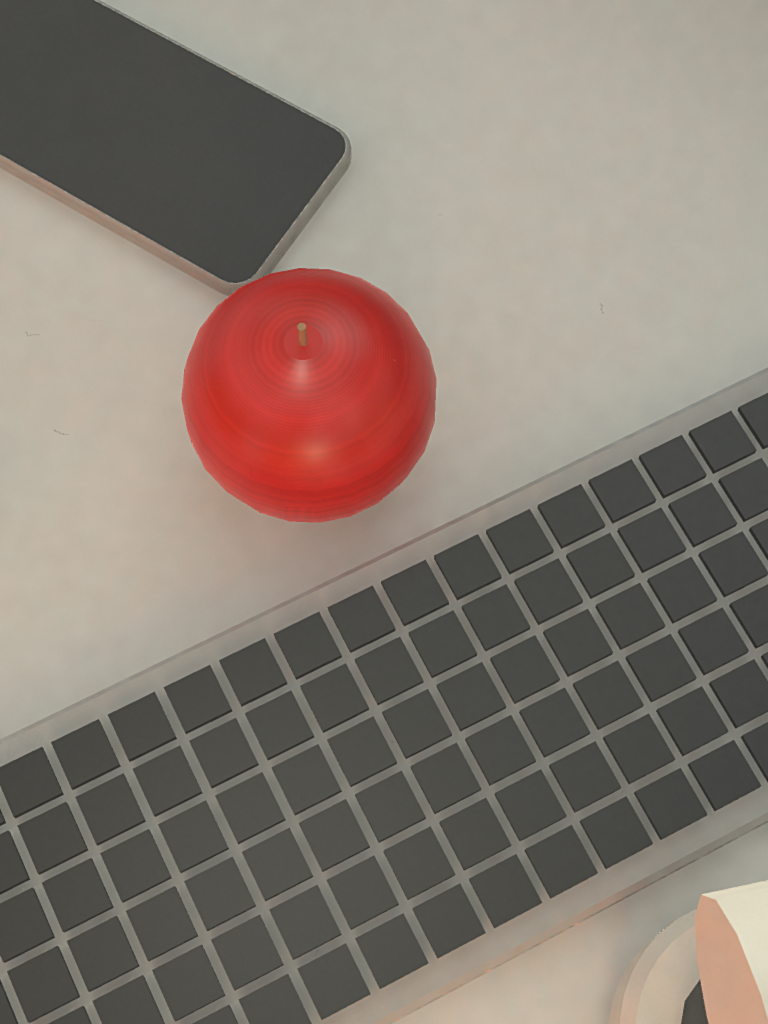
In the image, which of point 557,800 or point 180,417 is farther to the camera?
point 180,417

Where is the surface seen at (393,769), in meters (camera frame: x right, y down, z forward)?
(0.003, 0.079, 0.496)

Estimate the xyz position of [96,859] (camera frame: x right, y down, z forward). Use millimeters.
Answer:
(-87, 105, 488)

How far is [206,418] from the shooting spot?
0.491 meters

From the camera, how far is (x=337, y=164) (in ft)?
1.904

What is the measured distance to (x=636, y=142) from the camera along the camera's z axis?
59.2cm

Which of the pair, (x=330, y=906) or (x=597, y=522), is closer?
(x=330, y=906)

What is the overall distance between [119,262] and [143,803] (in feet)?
0.647

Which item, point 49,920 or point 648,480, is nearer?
point 49,920

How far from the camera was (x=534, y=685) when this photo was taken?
0.502 meters

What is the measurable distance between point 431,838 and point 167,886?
8.0cm

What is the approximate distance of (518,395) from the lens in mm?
556

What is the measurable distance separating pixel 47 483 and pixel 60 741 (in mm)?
95

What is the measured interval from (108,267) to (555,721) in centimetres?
22.7

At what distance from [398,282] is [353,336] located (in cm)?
9.4

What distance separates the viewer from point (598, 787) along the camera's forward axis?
19.33 inches

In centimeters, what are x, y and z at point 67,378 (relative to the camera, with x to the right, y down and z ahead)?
(-11.0, -4.6, 56.0)

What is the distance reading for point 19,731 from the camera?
50.3 centimetres

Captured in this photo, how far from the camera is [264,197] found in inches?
22.66

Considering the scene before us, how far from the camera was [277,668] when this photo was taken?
1.657 ft

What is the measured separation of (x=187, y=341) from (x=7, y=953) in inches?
8.41
